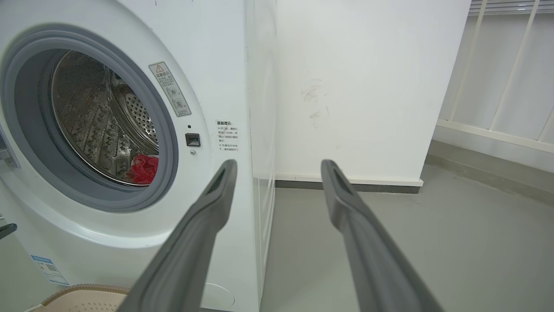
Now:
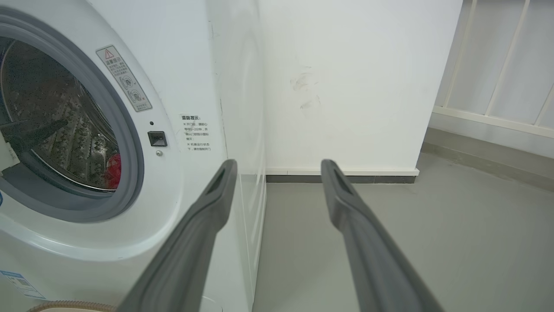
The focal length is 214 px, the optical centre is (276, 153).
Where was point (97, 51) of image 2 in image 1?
[149, 66]
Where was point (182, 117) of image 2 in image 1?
[217, 122]
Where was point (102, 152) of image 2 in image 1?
[127, 152]
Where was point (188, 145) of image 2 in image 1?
[220, 146]
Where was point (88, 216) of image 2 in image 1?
[122, 206]
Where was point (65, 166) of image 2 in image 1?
[95, 162]
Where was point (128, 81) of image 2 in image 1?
[173, 91]
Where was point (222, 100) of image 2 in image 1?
[251, 110]
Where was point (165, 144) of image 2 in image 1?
[199, 145]
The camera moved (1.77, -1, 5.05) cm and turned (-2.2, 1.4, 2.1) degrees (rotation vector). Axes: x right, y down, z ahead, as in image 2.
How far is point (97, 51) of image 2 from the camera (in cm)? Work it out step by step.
Match in image 1: (149, 66)
Lens distortion: too large to triangulate
Depth ~ 24.5 cm
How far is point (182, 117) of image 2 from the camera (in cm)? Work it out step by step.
Match in image 1: (217, 122)
Lens distortion: small
Corrected for the turn = (217, 122) rotated by (2.2, -1.4, -2.1) degrees = (210, 116)
Disparity in x = 210 - 182 = 28 px
Pixels from centre = 210 - 276 = -66 px
Depth = (focal length * move right - pixels from centre * move ahead) / disparity = (214 * 1.77 - (-66) * 5.05) / 28 = (378.78 - (-333.3)) / 28 = 712.08 / 28 = 25.4 cm
